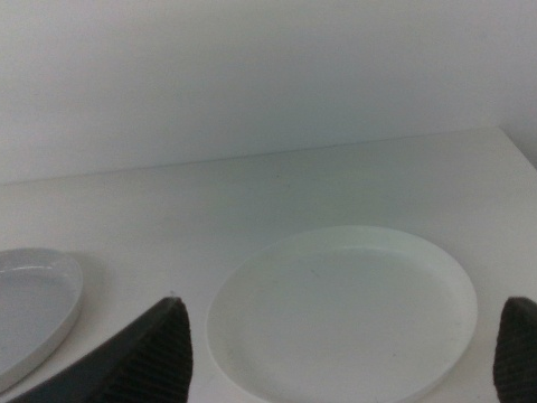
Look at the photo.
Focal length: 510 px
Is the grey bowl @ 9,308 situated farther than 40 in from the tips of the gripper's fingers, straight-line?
No

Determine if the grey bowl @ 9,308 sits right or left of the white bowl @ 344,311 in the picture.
Left

